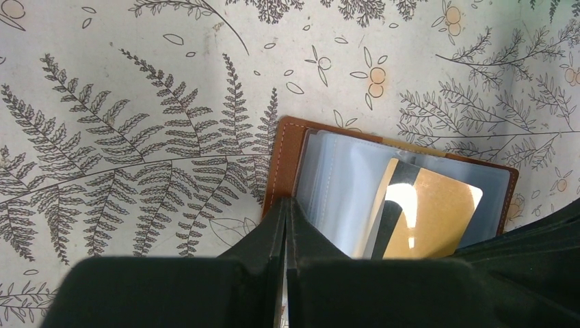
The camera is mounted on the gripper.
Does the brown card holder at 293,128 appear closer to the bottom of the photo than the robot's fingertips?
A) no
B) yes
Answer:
A
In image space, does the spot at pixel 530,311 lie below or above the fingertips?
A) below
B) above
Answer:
A
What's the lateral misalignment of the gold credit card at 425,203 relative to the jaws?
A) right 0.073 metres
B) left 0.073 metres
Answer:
A
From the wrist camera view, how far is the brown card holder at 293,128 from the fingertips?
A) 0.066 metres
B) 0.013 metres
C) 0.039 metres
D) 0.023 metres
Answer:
C
